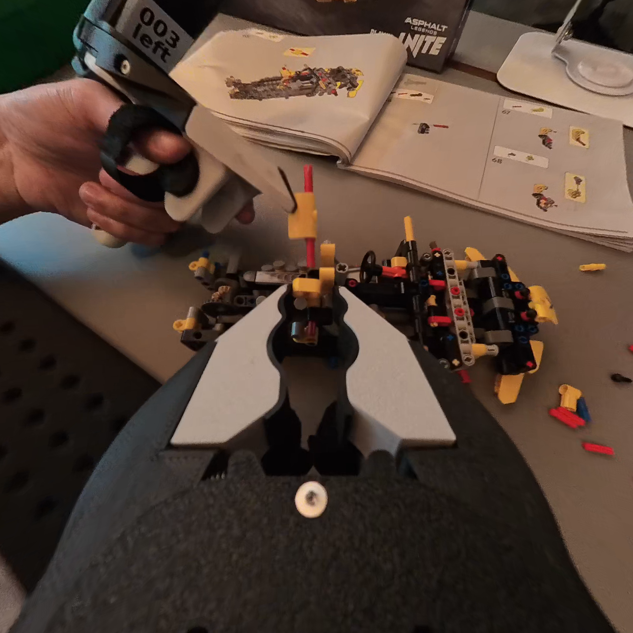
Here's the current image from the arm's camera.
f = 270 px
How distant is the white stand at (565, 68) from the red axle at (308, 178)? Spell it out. forty-five centimetres
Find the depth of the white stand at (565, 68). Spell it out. thirty-four centimetres
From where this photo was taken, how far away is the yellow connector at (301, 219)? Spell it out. fourteen centimetres
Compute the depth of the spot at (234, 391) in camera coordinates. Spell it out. eight centimetres
